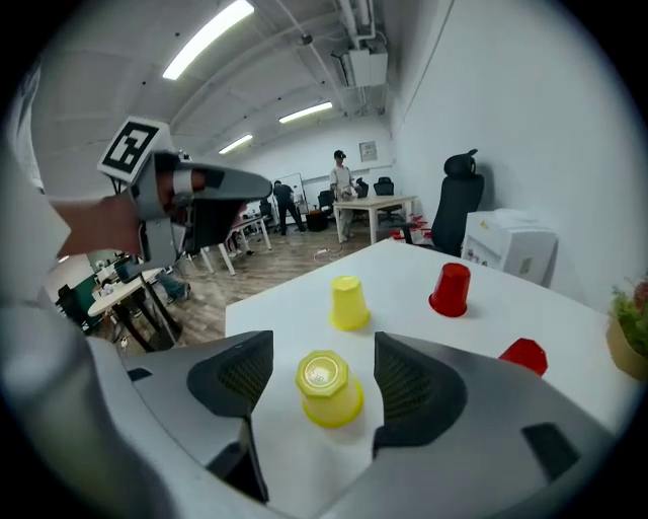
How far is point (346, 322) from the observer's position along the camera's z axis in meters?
0.237

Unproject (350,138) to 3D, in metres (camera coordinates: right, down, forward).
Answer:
(0.808, -3.434, 3.756)

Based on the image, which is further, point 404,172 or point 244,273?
point 404,172

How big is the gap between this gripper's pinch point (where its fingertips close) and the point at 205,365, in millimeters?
74

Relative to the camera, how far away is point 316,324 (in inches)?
10.52

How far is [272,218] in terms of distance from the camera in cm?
545.3

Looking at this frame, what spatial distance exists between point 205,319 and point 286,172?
4825 millimetres

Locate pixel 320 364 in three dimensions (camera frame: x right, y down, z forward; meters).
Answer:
(-0.002, 0.097, 0.121)

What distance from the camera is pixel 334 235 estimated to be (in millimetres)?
3418

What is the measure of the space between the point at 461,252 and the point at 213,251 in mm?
5589

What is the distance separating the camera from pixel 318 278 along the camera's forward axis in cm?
41.7

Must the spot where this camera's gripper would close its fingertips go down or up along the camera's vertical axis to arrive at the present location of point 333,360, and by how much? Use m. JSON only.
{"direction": "down", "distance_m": 0.041}

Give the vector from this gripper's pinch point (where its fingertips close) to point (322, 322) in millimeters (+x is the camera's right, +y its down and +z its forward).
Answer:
(6, 68, 162)

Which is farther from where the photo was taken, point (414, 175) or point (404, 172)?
point (404, 172)

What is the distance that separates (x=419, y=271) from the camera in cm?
35.3

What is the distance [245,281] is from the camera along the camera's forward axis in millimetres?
2139

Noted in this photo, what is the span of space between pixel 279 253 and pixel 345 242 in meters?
1.306

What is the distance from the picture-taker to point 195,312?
156.2cm

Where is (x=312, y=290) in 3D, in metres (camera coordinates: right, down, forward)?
(-0.026, 0.082, 0.370)

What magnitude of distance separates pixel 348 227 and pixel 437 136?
2.142m

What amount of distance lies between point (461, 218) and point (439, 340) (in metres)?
0.880

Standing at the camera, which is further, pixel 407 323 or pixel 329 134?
pixel 329 134

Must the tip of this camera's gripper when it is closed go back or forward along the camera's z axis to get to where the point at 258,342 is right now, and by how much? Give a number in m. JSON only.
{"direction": "back", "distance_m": 0.033}

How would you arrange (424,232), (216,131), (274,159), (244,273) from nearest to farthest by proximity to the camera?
1. (424,232)
2. (244,273)
3. (216,131)
4. (274,159)

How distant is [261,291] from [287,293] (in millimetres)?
1647

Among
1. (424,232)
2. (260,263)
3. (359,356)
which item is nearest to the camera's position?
(359,356)

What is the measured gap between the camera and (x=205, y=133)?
113.78 inches
